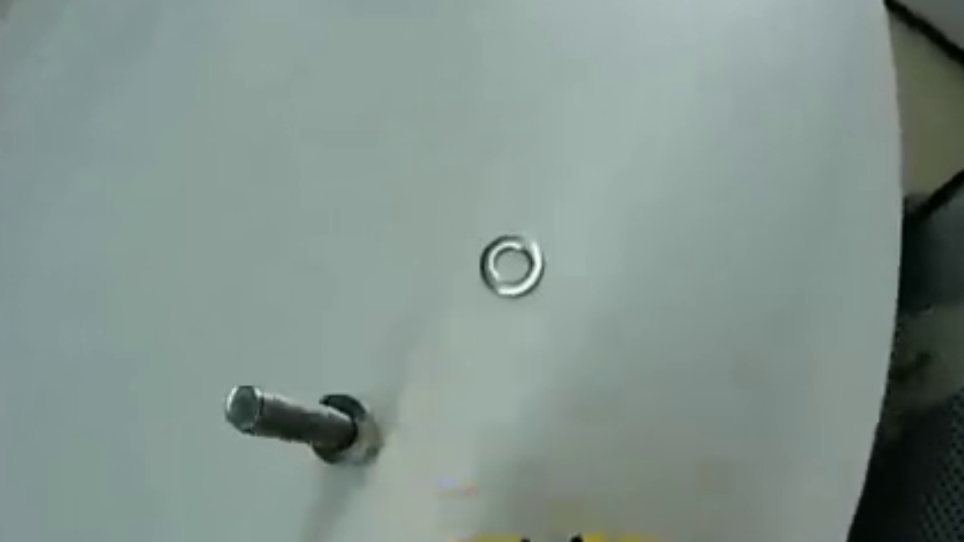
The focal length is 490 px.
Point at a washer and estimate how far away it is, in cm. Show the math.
Location: (510, 267)
Edges: (480, 266), (545, 266)
Apparent span = 545 - 480 = 65 px
Actual span: about 2.0 cm
Depth = focal length * actual span / apparent span = 490 * 2.0 / 65 = 15.1 cm
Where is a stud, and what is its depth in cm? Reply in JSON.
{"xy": [301, 421], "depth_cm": 9.6}
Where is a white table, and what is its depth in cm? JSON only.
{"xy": [237, 106], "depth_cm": 17.0}
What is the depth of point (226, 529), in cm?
12.6
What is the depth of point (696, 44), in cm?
18.4
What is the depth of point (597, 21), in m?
0.185
